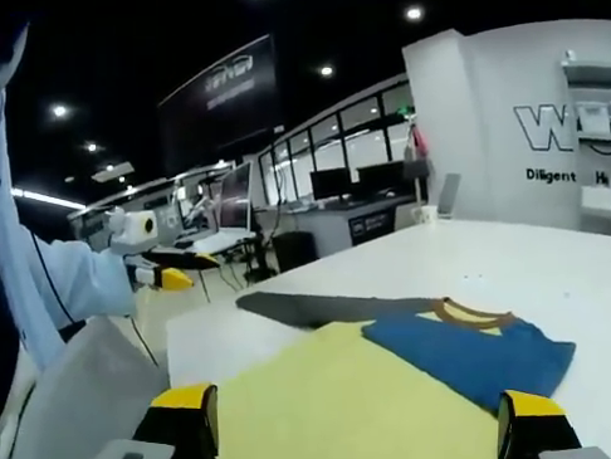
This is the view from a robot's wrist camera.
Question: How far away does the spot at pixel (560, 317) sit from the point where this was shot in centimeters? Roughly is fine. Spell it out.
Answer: twenty-five centimetres

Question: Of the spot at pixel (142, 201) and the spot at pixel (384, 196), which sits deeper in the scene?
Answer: the spot at pixel (142, 201)

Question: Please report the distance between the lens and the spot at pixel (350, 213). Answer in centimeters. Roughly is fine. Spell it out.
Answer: two hundred thirty-nine centimetres

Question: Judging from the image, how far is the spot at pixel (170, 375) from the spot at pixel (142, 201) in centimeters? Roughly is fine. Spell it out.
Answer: six hundred sixty-six centimetres

